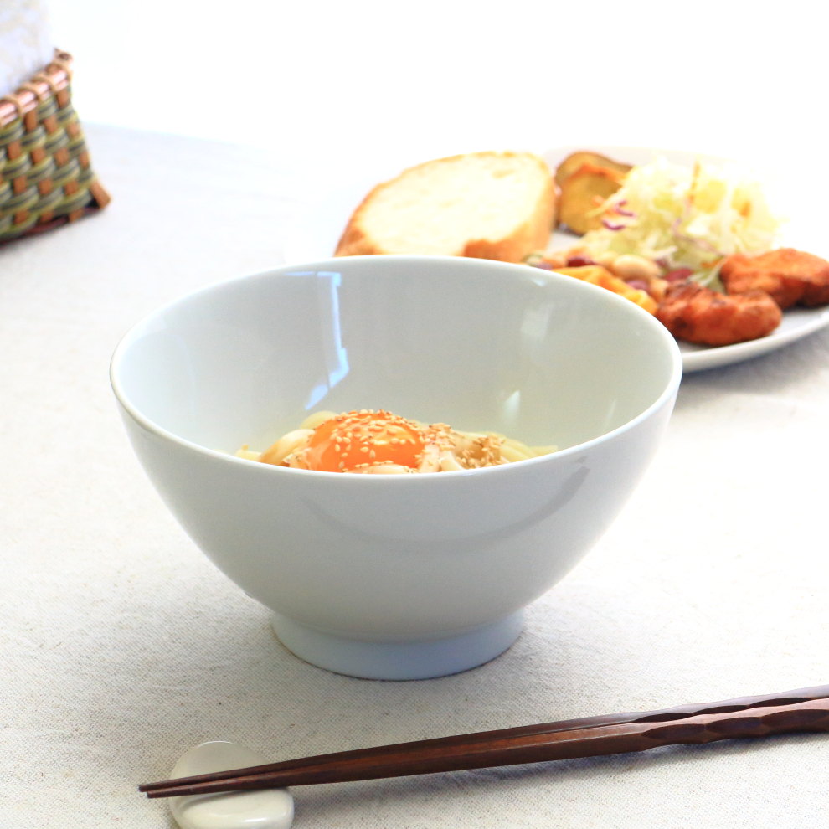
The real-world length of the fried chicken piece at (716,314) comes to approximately 1.8 inches.
